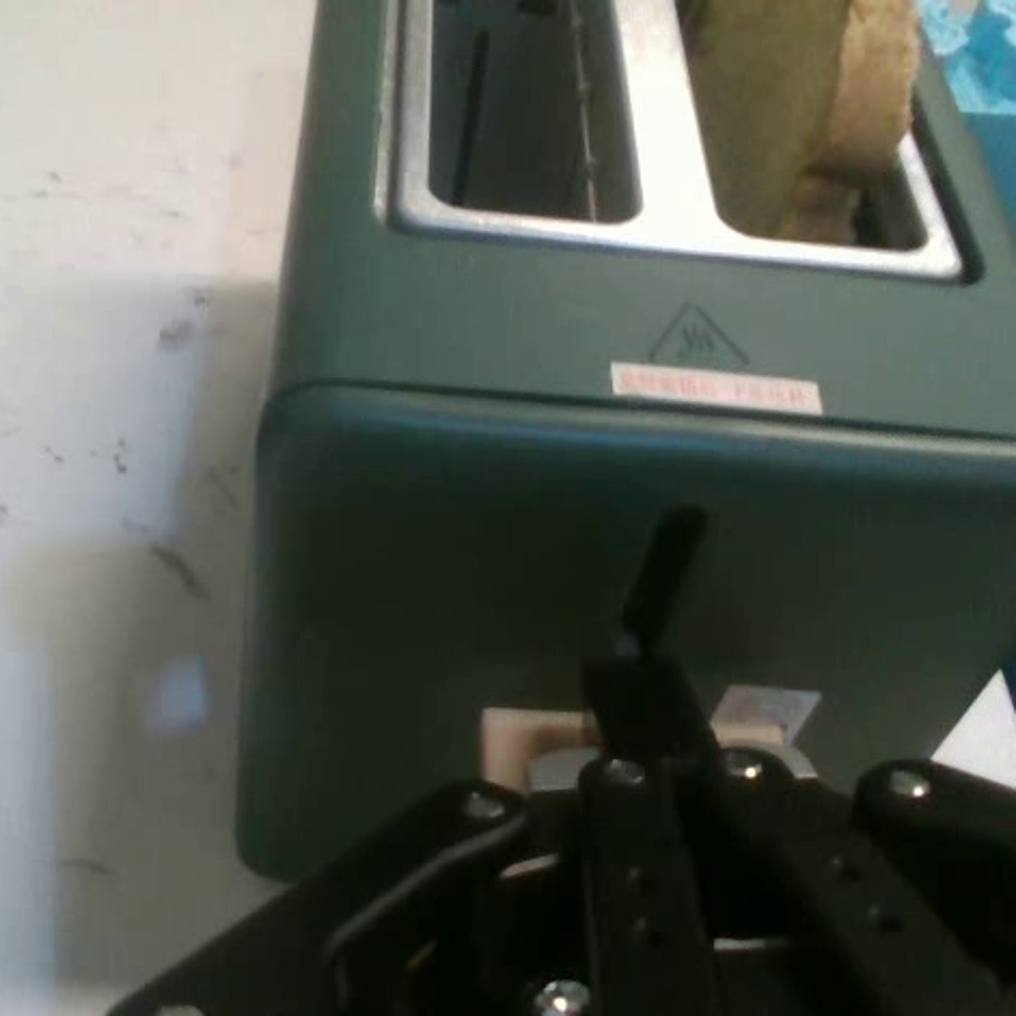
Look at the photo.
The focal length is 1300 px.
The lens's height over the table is 11 in.
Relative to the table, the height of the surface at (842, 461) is 6 in.
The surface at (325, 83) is 6 in above the table.
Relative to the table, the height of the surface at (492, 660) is 4 in.
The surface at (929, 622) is 5 in above the table.
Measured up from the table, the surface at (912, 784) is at 7 in.
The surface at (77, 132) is 0 in above the table.
